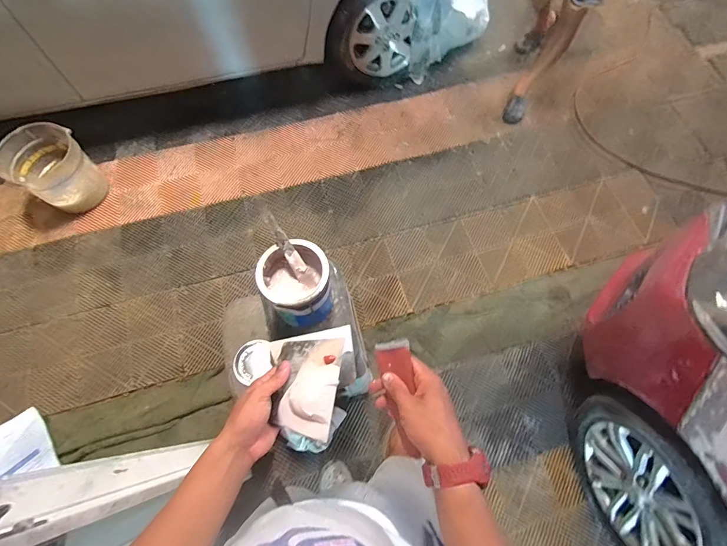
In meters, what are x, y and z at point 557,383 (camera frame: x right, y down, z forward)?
(0.772, 0.441, 1.439)

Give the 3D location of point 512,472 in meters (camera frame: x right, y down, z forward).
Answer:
(0.565, 0.755, 1.366)

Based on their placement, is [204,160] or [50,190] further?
[204,160]

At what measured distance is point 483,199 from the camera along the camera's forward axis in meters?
1.819

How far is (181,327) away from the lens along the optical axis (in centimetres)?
154.0

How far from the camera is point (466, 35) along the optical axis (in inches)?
78.29

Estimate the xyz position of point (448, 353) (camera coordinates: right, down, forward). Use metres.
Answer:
(0.363, 0.342, 1.536)

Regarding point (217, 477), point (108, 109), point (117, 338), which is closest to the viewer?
point (217, 477)

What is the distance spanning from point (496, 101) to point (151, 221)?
1932 mm

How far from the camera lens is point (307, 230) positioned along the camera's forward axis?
173.1 cm

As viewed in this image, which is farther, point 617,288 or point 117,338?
point 117,338

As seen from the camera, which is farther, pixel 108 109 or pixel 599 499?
pixel 108 109

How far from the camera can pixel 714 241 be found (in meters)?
1.014

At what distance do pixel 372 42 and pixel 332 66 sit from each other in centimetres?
23.7

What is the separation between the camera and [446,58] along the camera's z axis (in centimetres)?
215.4

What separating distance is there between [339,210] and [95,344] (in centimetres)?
119.9

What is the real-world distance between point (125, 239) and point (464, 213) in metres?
1.635

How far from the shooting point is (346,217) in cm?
178.4

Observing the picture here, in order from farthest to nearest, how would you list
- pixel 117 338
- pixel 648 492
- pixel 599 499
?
1. pixel 117 338
2. pixel 599 499
3. pixel 648 492

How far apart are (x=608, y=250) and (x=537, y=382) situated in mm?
772

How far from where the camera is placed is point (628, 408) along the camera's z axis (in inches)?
43.58

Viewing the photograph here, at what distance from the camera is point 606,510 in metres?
1.237

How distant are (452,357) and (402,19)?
1.656 metres
